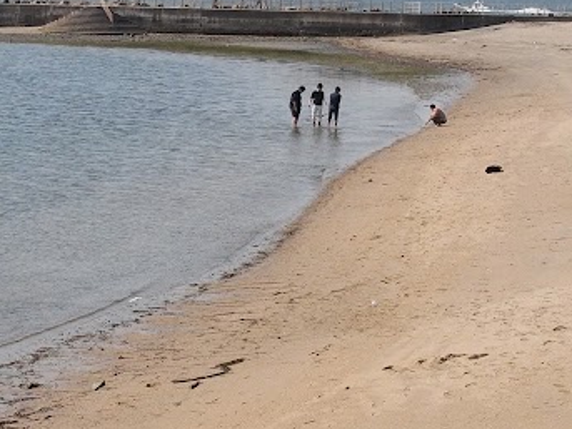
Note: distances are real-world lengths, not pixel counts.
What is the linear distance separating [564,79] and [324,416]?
40.4 m

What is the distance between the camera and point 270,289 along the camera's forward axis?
18617 mm

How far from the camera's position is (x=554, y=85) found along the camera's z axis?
4788cm

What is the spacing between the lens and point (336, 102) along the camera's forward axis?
40845mm

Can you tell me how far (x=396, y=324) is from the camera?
50.9ft

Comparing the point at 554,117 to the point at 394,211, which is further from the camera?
the point at 554,117

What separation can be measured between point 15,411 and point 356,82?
46546 mm

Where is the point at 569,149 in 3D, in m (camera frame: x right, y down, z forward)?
(6.33, -1.46, 29.71)

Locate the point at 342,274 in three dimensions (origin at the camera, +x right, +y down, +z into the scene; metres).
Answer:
(0.82, 0.87, 19.14)

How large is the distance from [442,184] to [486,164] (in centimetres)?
220

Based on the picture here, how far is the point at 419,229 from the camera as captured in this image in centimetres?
2223

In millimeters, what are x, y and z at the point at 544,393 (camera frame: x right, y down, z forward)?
(2298, 1587, 11859)

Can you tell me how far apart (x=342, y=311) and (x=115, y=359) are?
3.08 meters

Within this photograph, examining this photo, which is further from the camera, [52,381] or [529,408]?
[52,381]

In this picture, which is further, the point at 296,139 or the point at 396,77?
the point at 396,77

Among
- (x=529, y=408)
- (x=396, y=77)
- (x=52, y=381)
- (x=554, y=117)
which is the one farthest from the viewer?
(x=396, y=77)

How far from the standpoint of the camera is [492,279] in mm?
17312

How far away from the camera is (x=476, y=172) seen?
2787 cm

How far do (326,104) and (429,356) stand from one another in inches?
1353

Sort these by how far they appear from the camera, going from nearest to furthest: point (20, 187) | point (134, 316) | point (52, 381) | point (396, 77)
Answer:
point (52, 381)
point (134, 316)
point (20, 187)
point (396, 77)

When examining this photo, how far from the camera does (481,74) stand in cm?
5976

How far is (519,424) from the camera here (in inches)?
433

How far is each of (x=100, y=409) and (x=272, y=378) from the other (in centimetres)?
179
